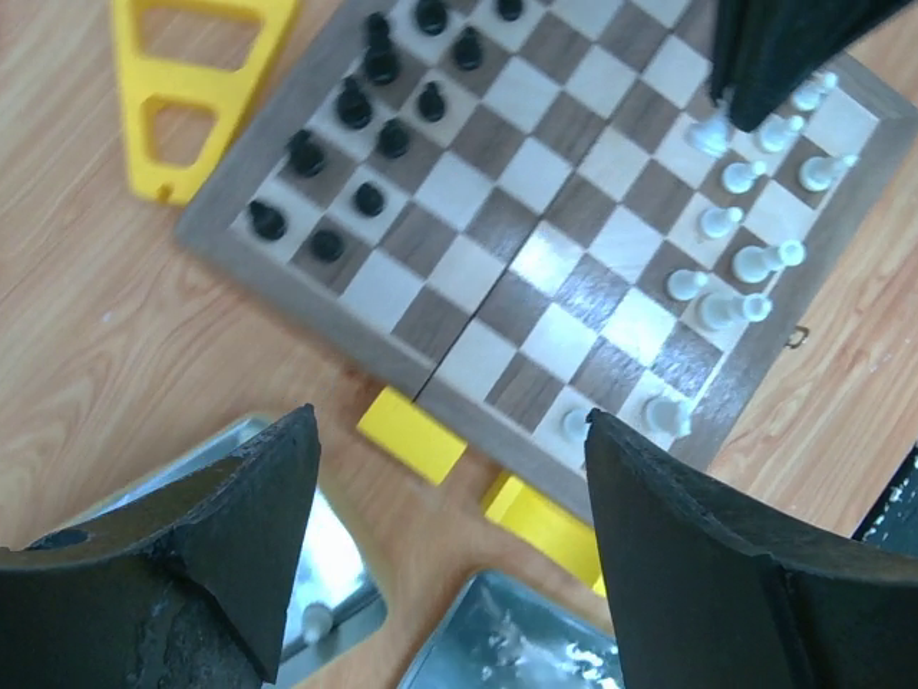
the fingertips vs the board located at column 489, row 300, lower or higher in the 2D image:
lower
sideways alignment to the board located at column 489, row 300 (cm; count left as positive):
-1.7
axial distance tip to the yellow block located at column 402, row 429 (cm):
8.0
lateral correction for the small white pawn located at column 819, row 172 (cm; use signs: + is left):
-19.2
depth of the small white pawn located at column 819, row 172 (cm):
32.4
